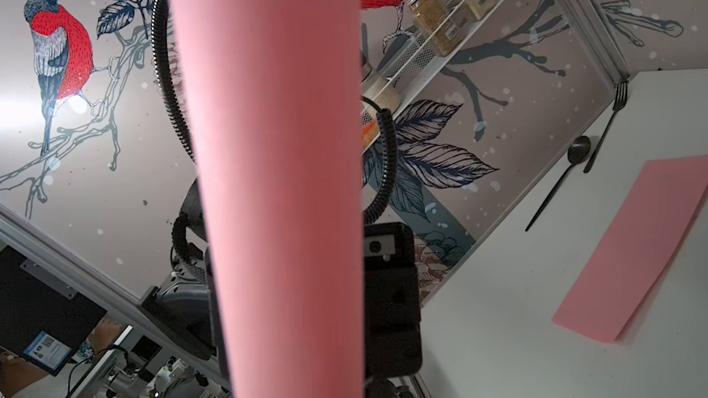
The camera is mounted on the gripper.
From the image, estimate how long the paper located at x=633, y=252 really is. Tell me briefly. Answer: Best guess, 0.30 m.
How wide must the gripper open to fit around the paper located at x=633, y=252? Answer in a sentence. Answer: That'd be about 0.09 m.
